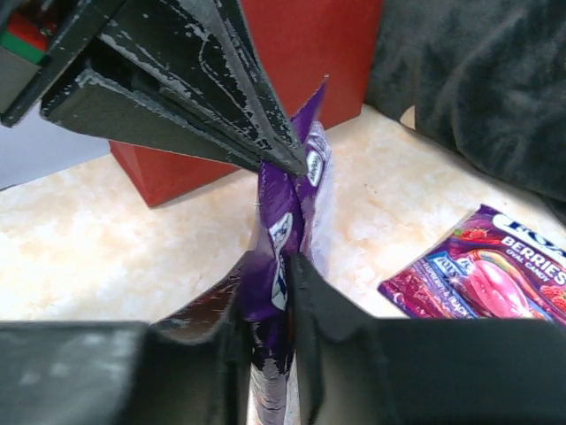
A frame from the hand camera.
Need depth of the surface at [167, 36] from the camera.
about 0.071 meters
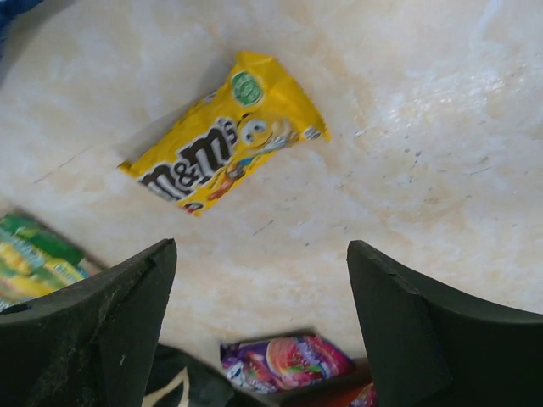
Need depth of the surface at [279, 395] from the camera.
about 0.527 meters
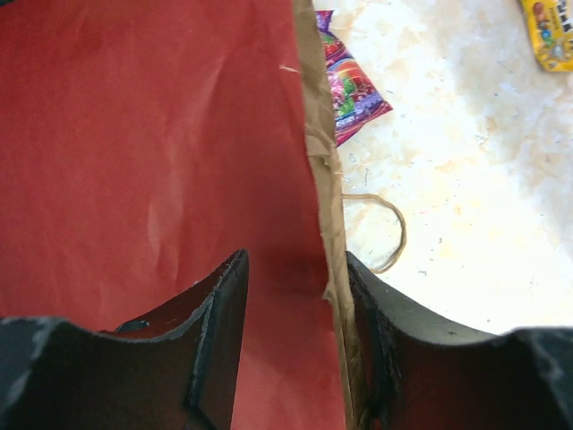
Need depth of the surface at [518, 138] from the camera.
about 0.408 meters
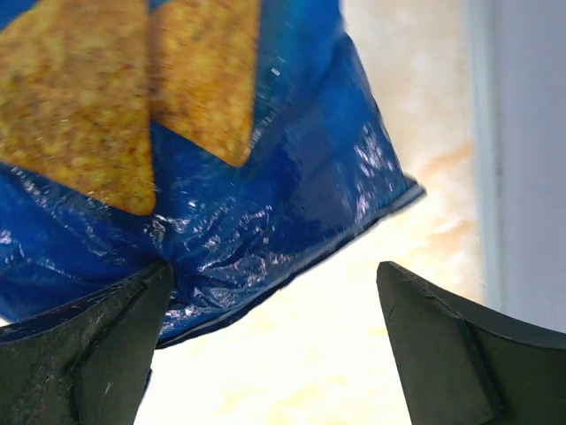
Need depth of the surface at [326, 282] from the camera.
about 0.198 meters
